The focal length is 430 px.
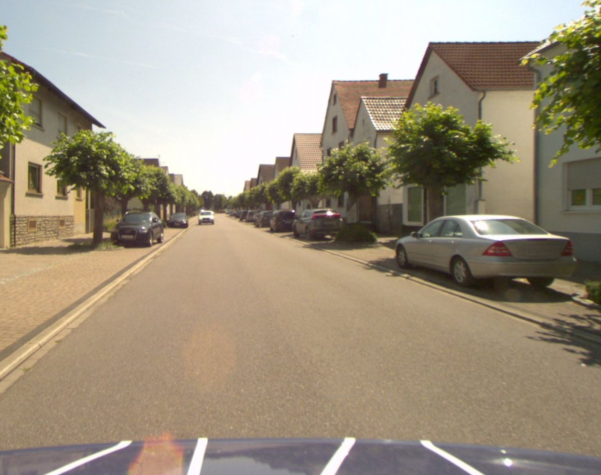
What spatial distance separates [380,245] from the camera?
20.8 metres

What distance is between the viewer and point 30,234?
16711 millimetres

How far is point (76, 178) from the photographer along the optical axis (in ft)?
49.8

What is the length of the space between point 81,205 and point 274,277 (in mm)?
18155

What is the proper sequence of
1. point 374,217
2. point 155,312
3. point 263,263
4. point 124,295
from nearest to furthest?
1. point 155,312
2. point 124,295
3. point 263,263
4. point 374,217

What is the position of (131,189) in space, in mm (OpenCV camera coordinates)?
(-7460, -2050, 17742)

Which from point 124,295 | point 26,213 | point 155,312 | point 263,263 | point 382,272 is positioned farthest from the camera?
point 26,213

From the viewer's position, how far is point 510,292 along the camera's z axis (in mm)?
9831

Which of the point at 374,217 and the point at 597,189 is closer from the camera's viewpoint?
the point at 597,189

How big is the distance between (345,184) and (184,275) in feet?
36.8

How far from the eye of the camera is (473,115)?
18.7 m

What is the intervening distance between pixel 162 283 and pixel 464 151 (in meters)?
9.33

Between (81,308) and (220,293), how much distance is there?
2.86 m

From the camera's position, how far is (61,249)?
16.4 metres

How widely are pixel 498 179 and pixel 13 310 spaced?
17.4 meters

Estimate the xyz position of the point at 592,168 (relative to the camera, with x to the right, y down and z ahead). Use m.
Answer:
(7.58, -1.91, 13.90)

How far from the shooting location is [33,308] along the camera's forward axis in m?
6.78

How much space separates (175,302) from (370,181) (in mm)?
13953

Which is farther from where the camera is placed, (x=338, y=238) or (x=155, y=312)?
(x=338, y=238)

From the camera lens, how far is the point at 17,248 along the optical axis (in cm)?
1557

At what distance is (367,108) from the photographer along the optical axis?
97.1ft

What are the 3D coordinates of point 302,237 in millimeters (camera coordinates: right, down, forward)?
(-209, 1, 26089)

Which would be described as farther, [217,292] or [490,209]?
[490,209]
